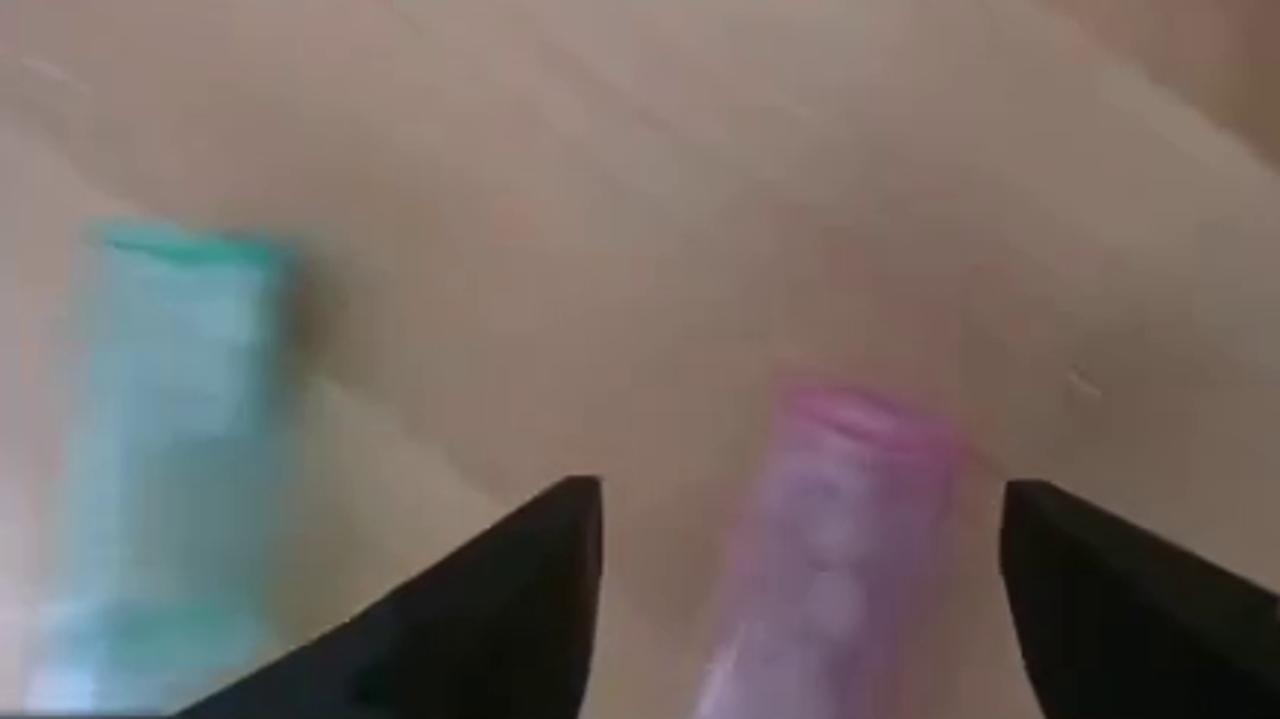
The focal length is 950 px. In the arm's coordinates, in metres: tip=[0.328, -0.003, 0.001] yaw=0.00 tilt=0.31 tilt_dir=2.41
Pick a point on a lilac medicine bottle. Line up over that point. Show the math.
Lilac medicine bottle: at (814, 600)
Where the gripper would land: (818, 499)
Offset right in the picture ≈ 0.000 m
Offset up in the picture ≈ -0.013 m
Picture right, in the arm's axes = (cos(yaw), sin(yaw)) = (cos(0.00), sin(0.00)) = (1.000, 0.000)
Picture up, in the arm's axes = (-sin(yaw), cos(yaw)) = (0.000, 1.000)
Move = offset right · picture right + offset up · picture up = 0.000 · (1.000, 0.000) + (-0.013) · (0.000, 1.000) = (0.000, -0.013) m
Target = tip + move = (0.328, -0.003) + (0.000, -0.013) = (0.328, -0.016) m
Distance to move = √(0.000² + (-0.013)²) = 0.013 m
Already lined up (within 0.02 m)? 0.013 < 0.02, so yes
